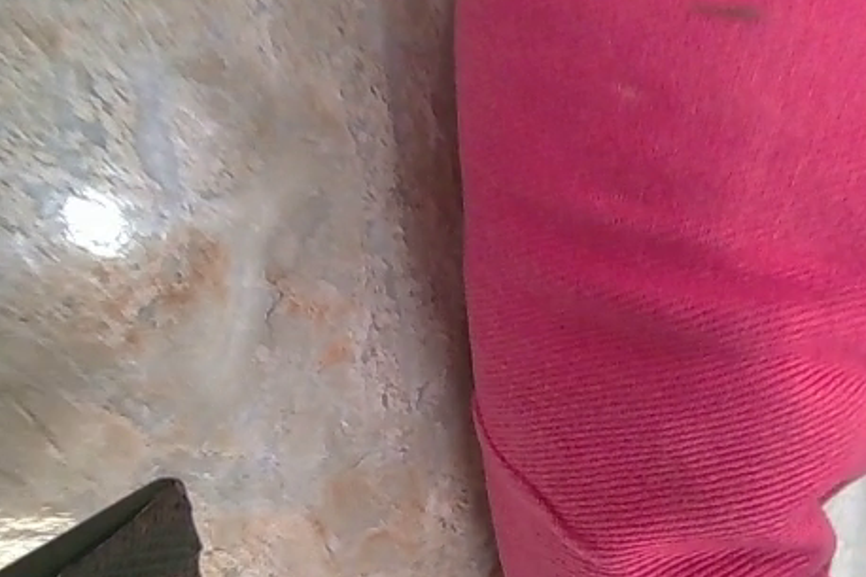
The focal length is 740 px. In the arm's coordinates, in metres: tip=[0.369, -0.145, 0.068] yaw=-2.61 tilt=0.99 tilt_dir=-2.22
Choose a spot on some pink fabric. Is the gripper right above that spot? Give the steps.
Pink fabric: pixel (762, 36)
Where the gripper would land: (255, 420)
Gap right in the image ~ 0.035 m
Gap up in the image ~ 0.062 m
Image right, in the arm's axes = (cos(yaw), sin(yaw)) = (cos(-2.61), sin(-2.61)) = (-0.862, -0.507)
Image up, in the arm's axes = (-sin(yaw), cos(yaw)) = (0.507, -0.862)
Move = gap right * image right + gap up * image up = 0.035 * (-0.862, -0.507) + 0.062 * (0.507, -0.862) = (0.001, -0.071) m
New position = tip + move = (0.369, -0.145) + (0.001, -0.071) = (0.370, -0.216) m
Distance to move = sqrt(0.001**2 + (-0.071)**2) = 0.071 m
Lined up (within 0.02 m)? 0.071 >= 0.02, so no
